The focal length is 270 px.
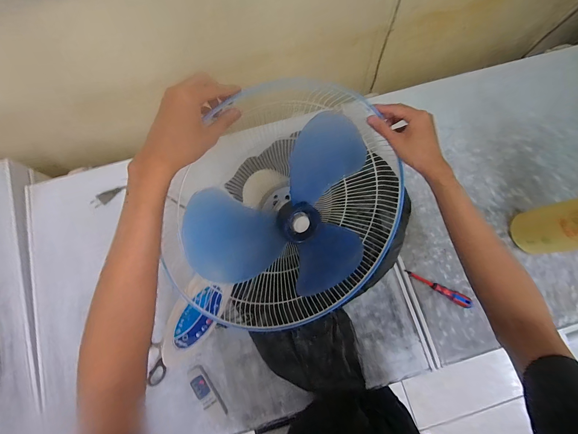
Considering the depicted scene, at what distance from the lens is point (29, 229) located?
0.680m

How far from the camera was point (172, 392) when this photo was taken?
1.906 ft

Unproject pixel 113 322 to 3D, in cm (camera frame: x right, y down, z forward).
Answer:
(-17.8, 10.7, 27.6)

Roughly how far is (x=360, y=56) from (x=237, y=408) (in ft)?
3.475

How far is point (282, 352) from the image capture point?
577 millimetres

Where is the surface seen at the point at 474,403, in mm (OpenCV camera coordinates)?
(984, 990, 1438)

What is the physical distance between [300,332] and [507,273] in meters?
0.392

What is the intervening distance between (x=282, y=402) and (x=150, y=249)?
1.571 ft

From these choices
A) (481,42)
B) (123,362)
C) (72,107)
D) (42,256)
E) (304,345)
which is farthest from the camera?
(481,42)

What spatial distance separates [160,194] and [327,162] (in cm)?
32.1

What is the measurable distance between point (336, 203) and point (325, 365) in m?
0.350

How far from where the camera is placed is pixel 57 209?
70.1 centimetres

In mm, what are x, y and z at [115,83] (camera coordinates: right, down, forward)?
(-543, -417, 847)

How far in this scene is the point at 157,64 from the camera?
0.850 metres

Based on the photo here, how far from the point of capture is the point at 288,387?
0.586 metres

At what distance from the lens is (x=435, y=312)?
637mm

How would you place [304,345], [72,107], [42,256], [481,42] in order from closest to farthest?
[304,345]
[42,256]
[72,107]
[481,42]

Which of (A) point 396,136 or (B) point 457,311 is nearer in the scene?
(A) point 396,136

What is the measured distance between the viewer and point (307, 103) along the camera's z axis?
44.9 cm

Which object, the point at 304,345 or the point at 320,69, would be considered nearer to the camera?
the point at 304,345

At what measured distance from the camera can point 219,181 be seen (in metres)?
0.666

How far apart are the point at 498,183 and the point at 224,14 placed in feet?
2.896
